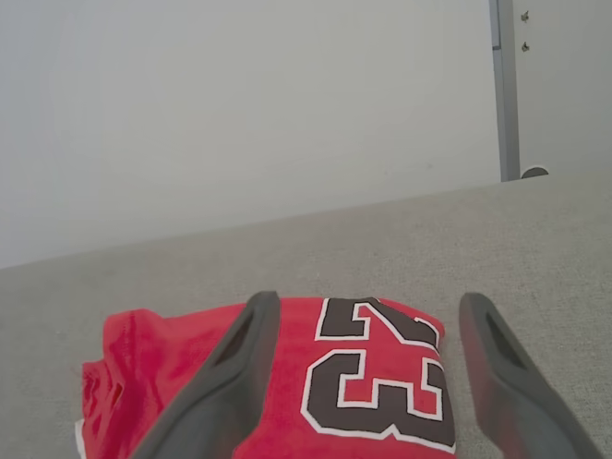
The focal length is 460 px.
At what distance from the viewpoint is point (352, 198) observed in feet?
2.275

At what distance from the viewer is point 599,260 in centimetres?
29.8

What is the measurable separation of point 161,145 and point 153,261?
27.5 centimetres

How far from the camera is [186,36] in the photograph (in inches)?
24.22

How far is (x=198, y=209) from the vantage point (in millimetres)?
756

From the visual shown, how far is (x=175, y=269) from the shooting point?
18.14 inches

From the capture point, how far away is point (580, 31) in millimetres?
586

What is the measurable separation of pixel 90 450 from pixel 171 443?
8.54 inches

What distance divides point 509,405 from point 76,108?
0.756 metres

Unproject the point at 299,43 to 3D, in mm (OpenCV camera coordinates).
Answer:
(-8, -239, 591)

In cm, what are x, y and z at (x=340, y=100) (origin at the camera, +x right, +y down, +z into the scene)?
(4.7, -17.6, 61.8)

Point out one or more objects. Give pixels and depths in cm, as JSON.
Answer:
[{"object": "garment", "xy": [365, 411], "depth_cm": 21.4}]

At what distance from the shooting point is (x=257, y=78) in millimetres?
626

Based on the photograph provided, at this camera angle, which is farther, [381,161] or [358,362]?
[381,161]

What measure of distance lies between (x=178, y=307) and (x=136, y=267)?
4.98 inches

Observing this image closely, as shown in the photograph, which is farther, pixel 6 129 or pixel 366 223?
pixel 6 129

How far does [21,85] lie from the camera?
27.44 inches

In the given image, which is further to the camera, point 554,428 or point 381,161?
point 381,161
